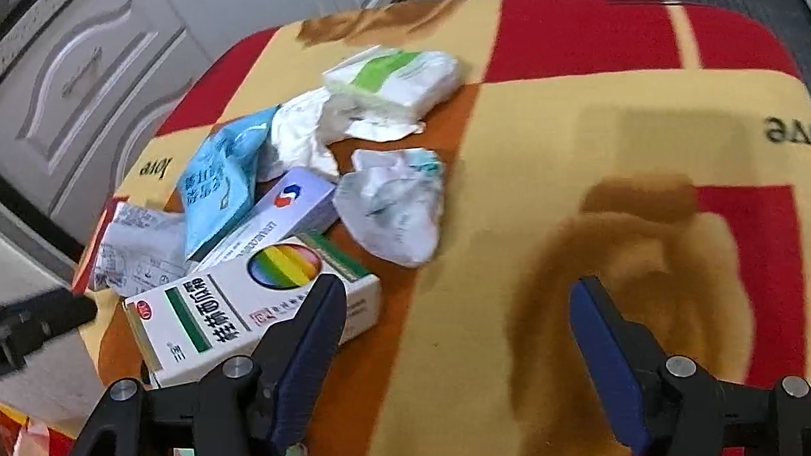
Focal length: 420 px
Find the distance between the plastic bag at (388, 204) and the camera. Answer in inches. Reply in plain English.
From the lens, the plastic bag at (388, 204) is about 7.6 inches away.
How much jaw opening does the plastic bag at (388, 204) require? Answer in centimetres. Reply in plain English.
The physical width of the plastic bag at (388, 204) comes out to 5.0 centimetres.
